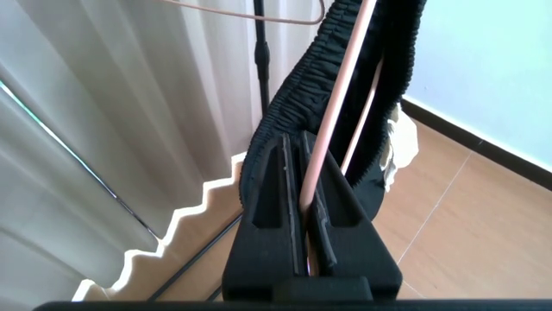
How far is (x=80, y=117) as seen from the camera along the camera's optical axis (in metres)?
0.654

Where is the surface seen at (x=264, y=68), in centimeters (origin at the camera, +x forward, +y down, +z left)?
(60.1, -18.8, 1.9)

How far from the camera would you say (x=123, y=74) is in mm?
663

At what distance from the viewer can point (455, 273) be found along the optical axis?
1.071 meters

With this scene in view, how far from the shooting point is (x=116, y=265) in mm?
1055

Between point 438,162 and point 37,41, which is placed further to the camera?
point 438,162

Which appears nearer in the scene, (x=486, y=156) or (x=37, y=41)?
(x=37, y=41)

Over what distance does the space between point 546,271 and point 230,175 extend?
1298 mm

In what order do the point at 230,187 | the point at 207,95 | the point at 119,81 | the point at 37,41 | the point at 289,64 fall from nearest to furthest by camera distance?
the point at 37,41, the point at 119,81, the point at 207,95, the point at 289,64, the point at 230,187

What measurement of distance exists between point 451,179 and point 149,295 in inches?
55.72

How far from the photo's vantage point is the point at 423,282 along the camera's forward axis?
3.470 ft

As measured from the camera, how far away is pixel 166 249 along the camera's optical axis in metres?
1.167

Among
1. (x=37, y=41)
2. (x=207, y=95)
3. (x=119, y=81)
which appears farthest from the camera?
(x=207, y=95)

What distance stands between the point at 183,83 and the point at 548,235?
60.12 inches

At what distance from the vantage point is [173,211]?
1128 millimetres

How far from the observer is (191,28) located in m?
0.709

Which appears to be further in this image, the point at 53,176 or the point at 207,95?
the point at 207,95

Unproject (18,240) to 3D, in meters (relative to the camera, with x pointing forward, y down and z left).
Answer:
(0.726, 0.219, 0.666)

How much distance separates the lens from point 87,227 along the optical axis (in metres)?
0.864

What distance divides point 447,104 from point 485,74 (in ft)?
0.770

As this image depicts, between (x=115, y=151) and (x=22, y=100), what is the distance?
0.799 feet

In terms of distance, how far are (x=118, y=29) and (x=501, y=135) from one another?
63.29 inches

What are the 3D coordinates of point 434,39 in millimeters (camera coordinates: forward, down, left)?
(1299, -550, -754)
